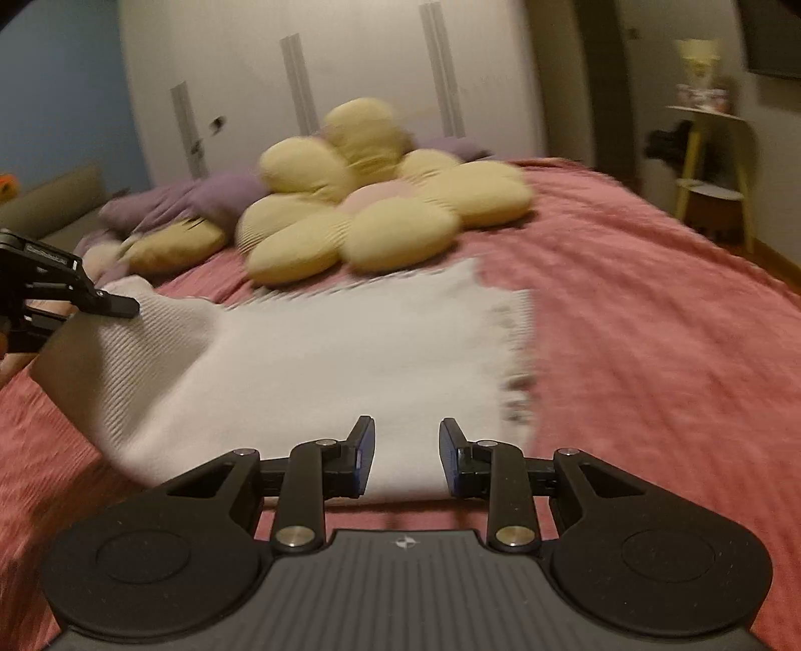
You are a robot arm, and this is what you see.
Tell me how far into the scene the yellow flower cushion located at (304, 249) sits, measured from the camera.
46.9 cm from the camera.
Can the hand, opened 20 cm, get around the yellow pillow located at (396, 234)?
yes
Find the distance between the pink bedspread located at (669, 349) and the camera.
Close to 22.4 cm.
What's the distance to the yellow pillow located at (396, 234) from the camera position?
43.1 cm or so.
